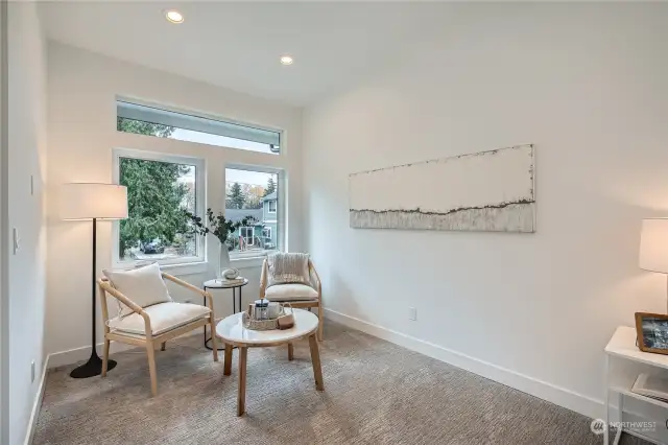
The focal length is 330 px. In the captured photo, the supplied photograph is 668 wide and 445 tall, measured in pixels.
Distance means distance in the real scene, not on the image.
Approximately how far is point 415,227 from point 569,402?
165cm

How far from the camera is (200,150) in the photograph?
3.72m

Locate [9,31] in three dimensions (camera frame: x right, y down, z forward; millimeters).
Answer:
(-1475, -867, 1498)

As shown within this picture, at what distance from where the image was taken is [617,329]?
192 cm

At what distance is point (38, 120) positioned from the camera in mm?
2336

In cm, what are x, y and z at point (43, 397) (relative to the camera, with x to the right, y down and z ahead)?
(-204, 123, 231)

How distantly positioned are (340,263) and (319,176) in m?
1.17

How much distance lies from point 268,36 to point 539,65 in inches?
83.8

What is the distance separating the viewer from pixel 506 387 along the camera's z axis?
243cm

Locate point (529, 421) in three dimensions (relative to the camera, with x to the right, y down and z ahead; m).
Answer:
(1.21, 1.22, 2.03)

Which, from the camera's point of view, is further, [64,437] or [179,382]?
[179,382]

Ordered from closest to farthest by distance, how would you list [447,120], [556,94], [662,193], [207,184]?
[662,193], [556,94], [447,120], [207,184]

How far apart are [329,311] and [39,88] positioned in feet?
11.1

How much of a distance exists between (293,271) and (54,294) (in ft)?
7.08

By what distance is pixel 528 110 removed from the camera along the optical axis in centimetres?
233

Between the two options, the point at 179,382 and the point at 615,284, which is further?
the point at 179,382

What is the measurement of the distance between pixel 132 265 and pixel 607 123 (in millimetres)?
4069

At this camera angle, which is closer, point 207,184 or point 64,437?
point 64,437

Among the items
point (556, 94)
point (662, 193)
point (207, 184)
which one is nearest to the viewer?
point (662, 193)

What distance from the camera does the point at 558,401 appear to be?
86.4 inches

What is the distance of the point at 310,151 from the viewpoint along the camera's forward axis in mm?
4430

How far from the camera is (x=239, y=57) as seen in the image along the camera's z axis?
10.5 ft

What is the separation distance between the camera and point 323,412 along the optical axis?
2127mm
